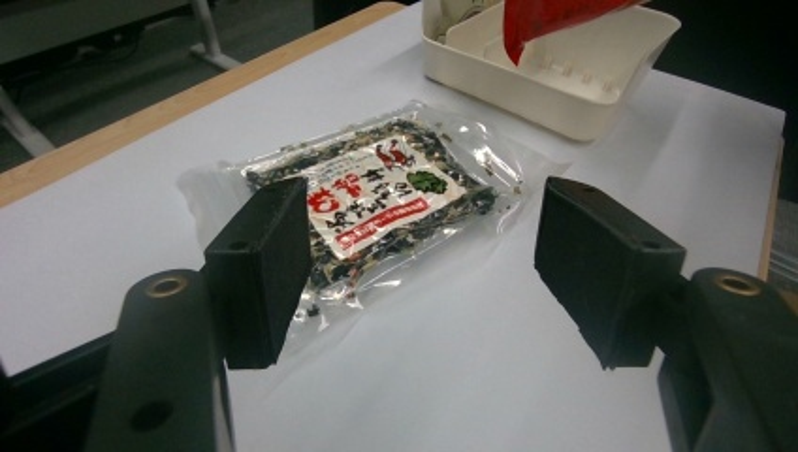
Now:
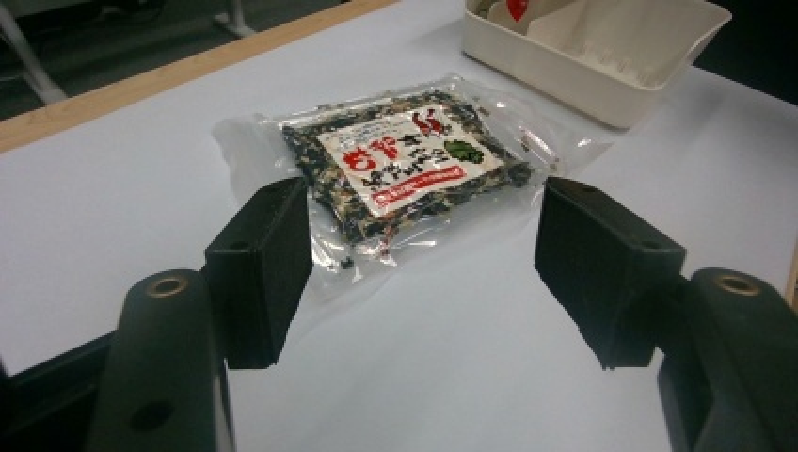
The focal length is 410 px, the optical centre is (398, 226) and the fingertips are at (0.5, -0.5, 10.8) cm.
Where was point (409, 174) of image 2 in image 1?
[373, 211]
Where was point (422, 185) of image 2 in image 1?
[385, 222]
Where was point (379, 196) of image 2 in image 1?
[343, 238]
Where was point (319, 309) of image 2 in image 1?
[288, 361]
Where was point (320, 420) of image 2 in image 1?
out of view
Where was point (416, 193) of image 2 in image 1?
[380, 231]
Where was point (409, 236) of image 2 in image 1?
[375, 276]
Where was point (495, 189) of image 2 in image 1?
[460, 219]
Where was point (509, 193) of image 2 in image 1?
[473, 221]
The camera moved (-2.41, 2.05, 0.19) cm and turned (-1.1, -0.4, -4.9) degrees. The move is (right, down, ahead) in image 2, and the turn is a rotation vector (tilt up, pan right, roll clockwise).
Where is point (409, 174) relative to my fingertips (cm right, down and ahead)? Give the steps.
Match in image 1: (373, 211)
Lens distortion: small
Corrected for the turn = (373, 211) rotated by (1.1, 0.4, 4.9) degrees = (378, 201)
Parallax in x = 378 - 409 = -31 px
Pixels from centre = 378 - 398 = -20 px
Depth = (focal length · move right - pixels from centre · move ahead) / parallax = (410 · (-2.41) - (-20) · 0.19) / (-31) = (-988.1 - (-3.8)) / (-31) = -984.3 / (-31) = 31.8 cm
Right of the camera = (x - centre x) · depth / focal length = (409 - 398) · 31.8 / 410 = 0.9 cm
Down from the camera = (y - centre y) · depth / focal length = (174 - 226) · 31.8 / 410 = -4.0 cm
Offset = (right, down, depth) - fingertips = (0.9, -4.0, 31.8) - (0.5, -0.5, 10.8) = (0.4, -3.5, 21.0) cm
Between the fingers? no
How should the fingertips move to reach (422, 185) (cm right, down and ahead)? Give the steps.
Match in image 1: (385, 222)
Lens distortion: small
Corrected for the turn = (385, 222) rotated by (1.1, 0.4, 4.9) degrees = (389, 213)
Parallax in x = 389 - 422 = -33 px
Pixels from centre = 389 - 398 = -9 px
Depth = (focal length · move right - pixels from centre · move ahead) / parallax = (410 · (-2.41) - (-9) · 0.19) / (-33) = (-988.1 - (-1.71)) / (-33) = -986.39 / (-33) = 29.9 cm
Right of the camera = (x - centre x) · depth / focal length = (422 - 398) · 29.9 / 410 = 1.8 cm
Down from the camera = (y - centre y) · depth / focal length = (185 - 226) · 29.9 / 410 = -3.0 cm
Offset = (right, down, depth) - fingertips = (1.8, -3.0, 29.9) - (0.5, -0.5, 10.8) = (1.3, -2.5, 19.1) cm
Between the fingers? no
